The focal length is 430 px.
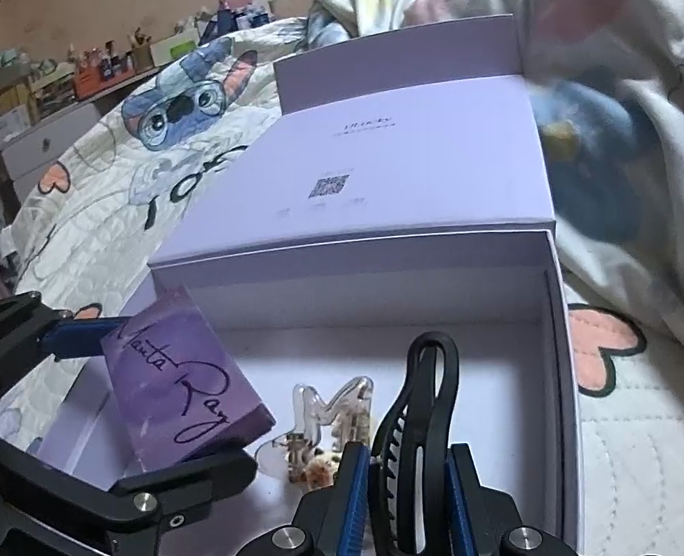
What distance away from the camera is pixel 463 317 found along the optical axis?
0.655 ft

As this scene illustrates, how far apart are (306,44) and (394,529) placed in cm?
77.2

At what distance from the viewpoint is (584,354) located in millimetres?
178

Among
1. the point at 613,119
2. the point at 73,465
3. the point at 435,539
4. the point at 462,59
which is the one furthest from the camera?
the point at 462,59

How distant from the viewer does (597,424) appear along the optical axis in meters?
0.148

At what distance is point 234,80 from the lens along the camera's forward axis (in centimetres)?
68.2

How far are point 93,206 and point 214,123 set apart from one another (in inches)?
9.56

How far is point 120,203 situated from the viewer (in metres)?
0.522

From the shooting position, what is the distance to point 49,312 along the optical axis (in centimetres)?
17.1

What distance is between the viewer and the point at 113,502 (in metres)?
0.096

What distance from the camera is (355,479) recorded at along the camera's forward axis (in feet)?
0.319

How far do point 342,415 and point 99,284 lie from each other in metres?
0.332

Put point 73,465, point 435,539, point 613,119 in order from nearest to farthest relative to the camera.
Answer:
point 435,539, point 73,465, point 613,119

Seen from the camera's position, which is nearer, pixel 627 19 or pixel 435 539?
pixel 435 539

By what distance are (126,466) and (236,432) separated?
122 millimetres

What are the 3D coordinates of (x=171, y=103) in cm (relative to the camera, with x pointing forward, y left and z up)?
(65.9, 29.9, 30.6)

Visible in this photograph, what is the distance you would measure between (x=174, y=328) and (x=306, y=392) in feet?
0.206

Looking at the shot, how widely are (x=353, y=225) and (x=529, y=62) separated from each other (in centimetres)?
23.0

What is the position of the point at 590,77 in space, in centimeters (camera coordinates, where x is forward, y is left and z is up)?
(22.6, -15.4, 14.0)

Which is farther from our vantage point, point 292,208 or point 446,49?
point 446,49

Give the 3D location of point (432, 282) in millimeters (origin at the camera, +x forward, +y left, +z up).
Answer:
(192, -41, -2)

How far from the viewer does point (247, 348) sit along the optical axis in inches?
9.43

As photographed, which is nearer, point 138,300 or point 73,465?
point 73,465
